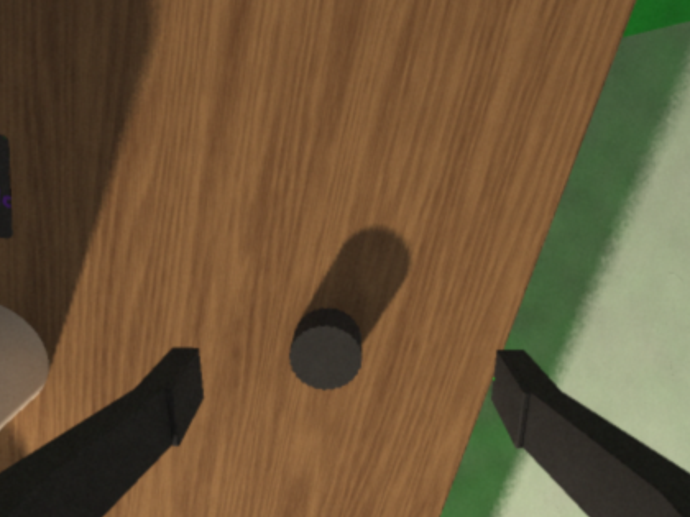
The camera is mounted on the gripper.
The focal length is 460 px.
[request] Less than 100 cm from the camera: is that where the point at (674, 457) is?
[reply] Yes.
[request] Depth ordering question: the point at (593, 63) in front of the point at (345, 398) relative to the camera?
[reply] Yes.
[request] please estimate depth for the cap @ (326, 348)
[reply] Roughly 23.7 cm.
